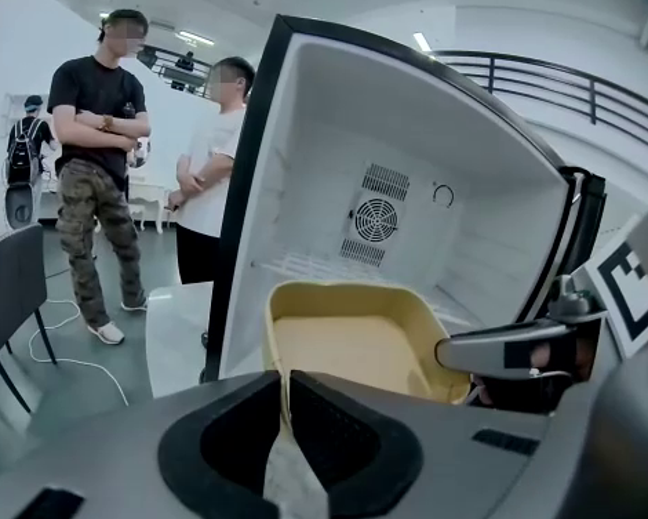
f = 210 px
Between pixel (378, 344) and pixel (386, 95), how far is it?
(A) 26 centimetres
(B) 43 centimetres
(A)

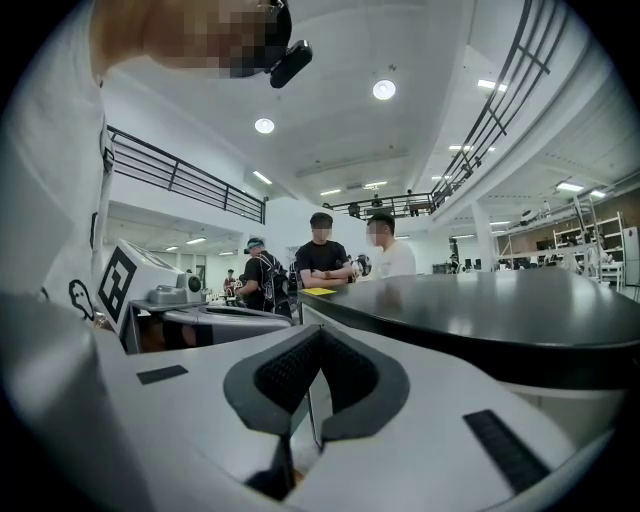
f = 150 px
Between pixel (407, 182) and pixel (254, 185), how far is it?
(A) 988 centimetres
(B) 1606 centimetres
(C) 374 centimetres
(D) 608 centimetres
(D)

